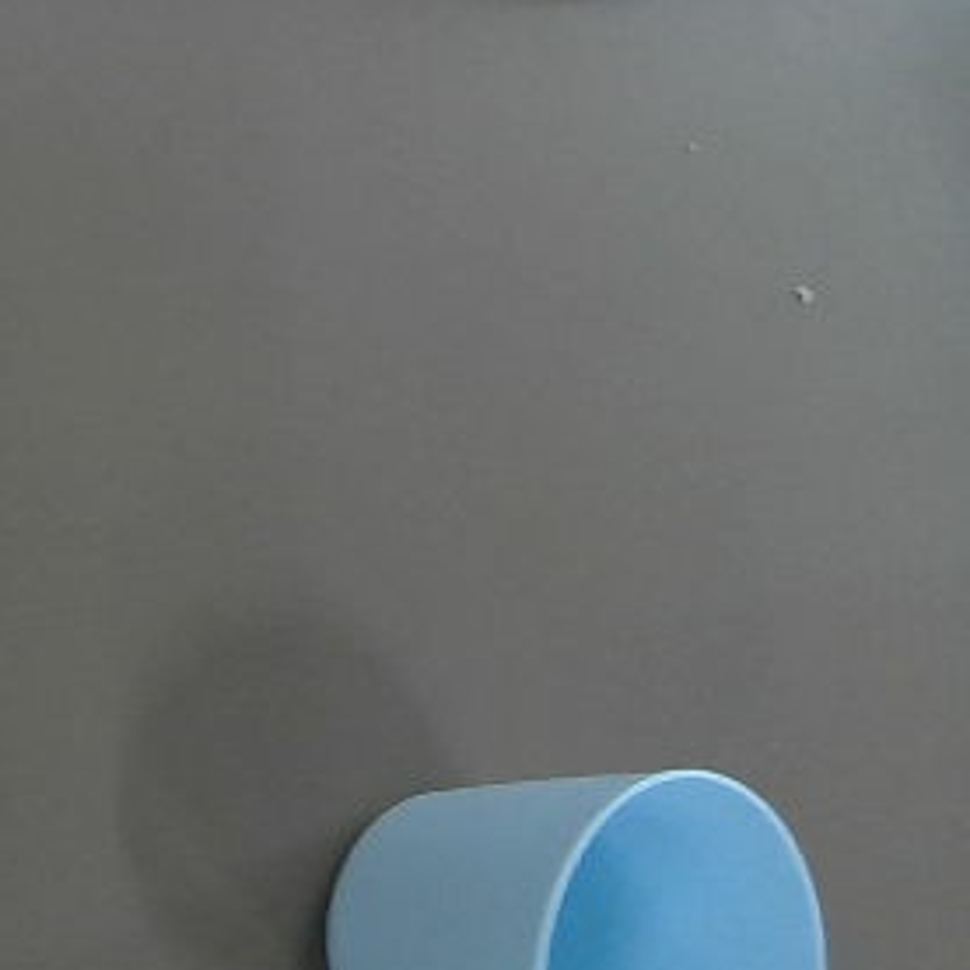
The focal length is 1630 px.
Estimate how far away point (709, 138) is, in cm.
48.1
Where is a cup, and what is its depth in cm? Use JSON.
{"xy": [541, 940], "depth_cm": 28.9}
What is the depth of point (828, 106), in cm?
51.4
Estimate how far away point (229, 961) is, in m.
0.344
